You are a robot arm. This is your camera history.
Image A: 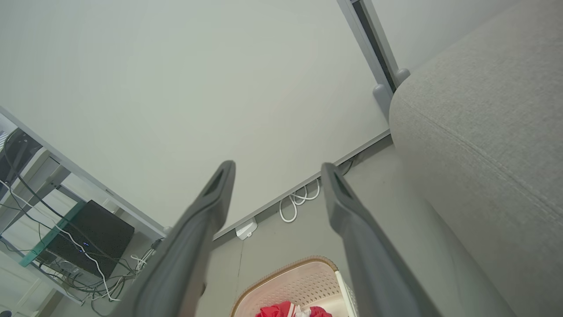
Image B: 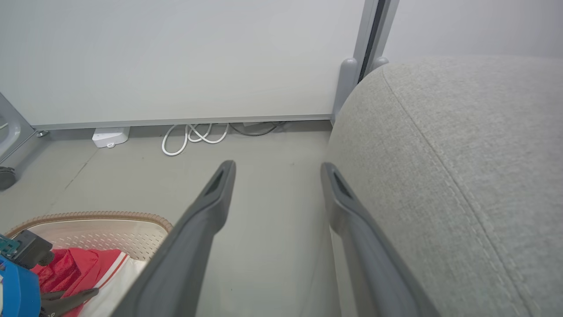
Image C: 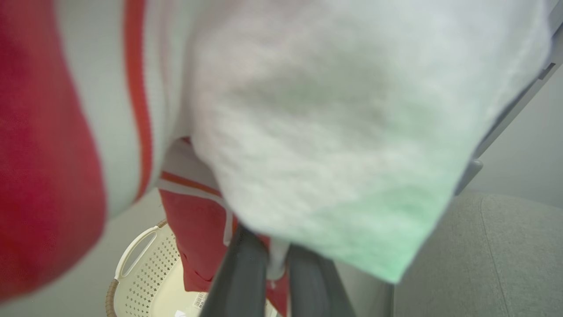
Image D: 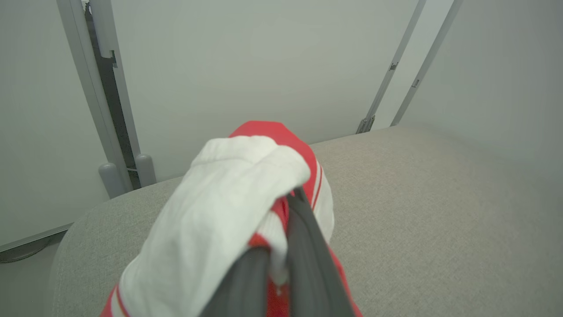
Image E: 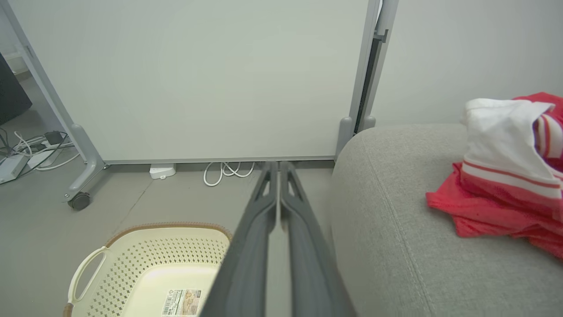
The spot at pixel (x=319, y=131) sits 0.748m from the camera.
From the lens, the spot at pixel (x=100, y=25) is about 0.547m away.
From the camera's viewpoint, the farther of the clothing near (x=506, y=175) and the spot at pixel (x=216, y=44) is the spot at pixel (x=216, y=44).
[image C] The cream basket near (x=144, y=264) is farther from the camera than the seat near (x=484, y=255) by 0.168m.
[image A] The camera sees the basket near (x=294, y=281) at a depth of 0.506m.
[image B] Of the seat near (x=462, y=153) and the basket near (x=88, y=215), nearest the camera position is the seat.
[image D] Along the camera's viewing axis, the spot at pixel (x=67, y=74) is 0.374m out.
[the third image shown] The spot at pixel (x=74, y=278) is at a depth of 0.495m.
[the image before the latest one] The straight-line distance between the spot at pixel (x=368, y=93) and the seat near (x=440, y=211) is 0.778m.
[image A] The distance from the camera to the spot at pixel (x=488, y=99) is 0.236m.
